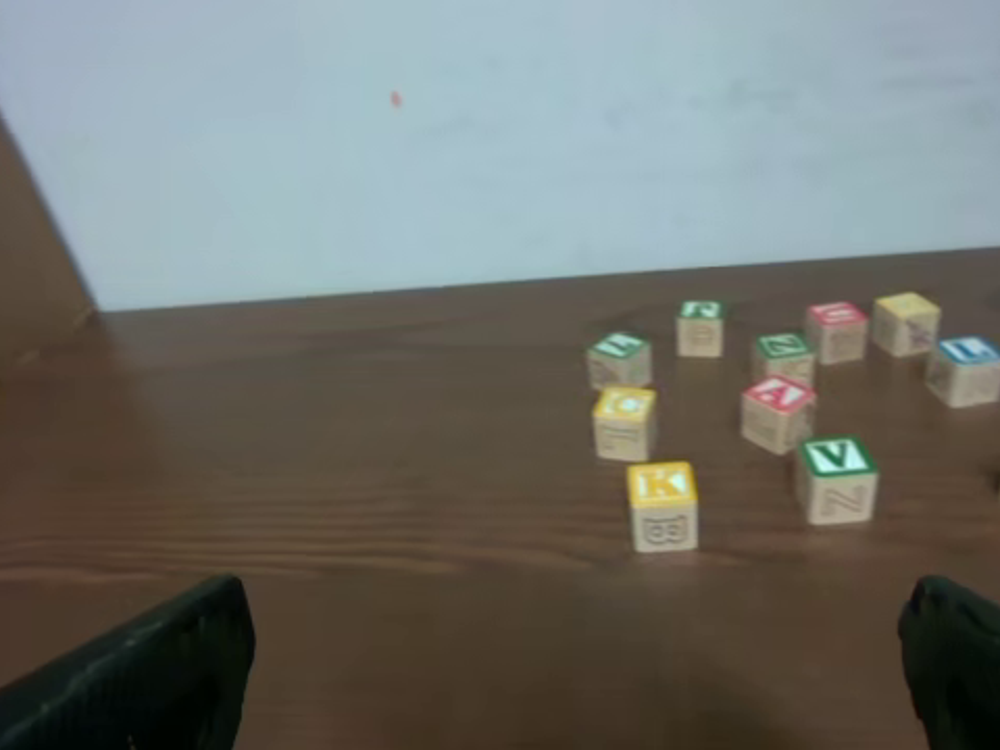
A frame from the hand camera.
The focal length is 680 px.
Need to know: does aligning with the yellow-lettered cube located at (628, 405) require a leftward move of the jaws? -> no
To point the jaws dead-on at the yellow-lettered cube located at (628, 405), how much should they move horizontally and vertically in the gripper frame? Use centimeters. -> Move 3.3 centimeters right and 11.0 centimeters down.
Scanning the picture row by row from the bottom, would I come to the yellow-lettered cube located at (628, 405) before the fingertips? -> No.
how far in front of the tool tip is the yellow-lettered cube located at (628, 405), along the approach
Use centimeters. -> Roughly 26.4 centimeters ahead of the tips.
